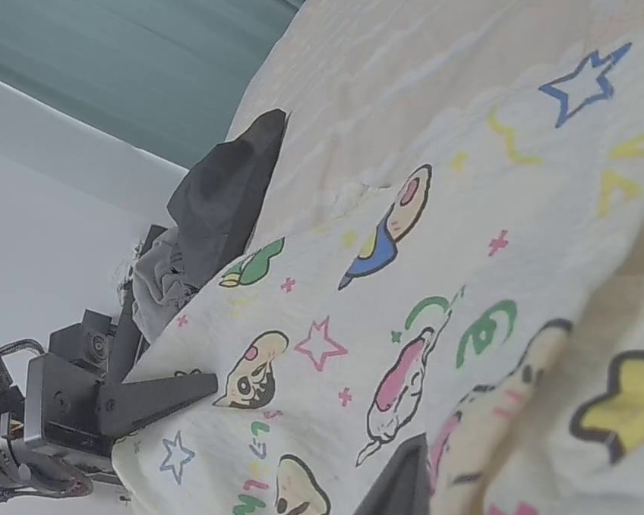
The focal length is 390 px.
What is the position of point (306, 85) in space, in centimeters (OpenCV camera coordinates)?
(-3.4, -27.1, 60.5)

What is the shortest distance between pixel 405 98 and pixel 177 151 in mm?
2659

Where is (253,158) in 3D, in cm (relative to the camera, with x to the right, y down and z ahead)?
(-10.3, -14.2, 57.5)

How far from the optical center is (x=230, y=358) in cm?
24.9

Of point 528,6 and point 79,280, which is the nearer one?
point 528,6

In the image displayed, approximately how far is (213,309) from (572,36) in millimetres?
264

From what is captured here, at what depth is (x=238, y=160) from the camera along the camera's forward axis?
0.600 m

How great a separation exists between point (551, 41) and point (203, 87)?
7.360ft

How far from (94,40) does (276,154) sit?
78.15 inches

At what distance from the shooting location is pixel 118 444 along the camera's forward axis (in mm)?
209

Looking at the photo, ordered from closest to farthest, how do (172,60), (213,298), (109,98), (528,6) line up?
1. (528,6)
2. (213,298)
3. (172,60)
4. (109,98)

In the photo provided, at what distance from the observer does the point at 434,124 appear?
22.1 centimetres

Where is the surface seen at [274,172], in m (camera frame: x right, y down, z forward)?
(-0.067, -0.114, 0.538)

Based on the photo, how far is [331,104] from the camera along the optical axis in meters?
0.428

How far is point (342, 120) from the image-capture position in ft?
1.207

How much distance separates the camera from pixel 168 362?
23.6 cm

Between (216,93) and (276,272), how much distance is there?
2.142m

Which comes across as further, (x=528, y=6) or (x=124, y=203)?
(x=124, y=203)

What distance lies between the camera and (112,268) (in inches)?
101.79

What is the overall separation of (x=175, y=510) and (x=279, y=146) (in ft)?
1.604

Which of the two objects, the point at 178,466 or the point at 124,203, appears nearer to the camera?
the point at 178,466

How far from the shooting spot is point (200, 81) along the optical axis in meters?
2.051

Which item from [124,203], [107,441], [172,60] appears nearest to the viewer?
[107,441]
